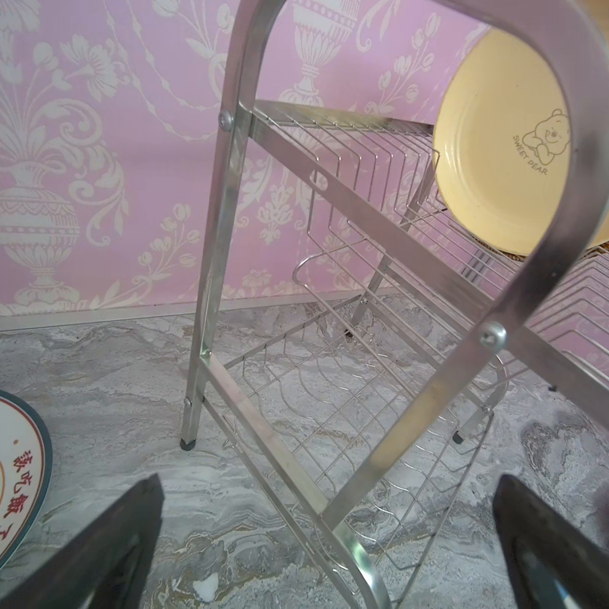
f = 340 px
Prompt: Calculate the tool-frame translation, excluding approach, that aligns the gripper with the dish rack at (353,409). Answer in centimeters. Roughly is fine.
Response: The gripper should go 4 cm right and 27 cm down.

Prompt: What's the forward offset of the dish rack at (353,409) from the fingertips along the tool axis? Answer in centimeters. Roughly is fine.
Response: Approximately 31 cm.

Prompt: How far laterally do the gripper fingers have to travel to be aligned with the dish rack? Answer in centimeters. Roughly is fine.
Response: About 4 cm right.

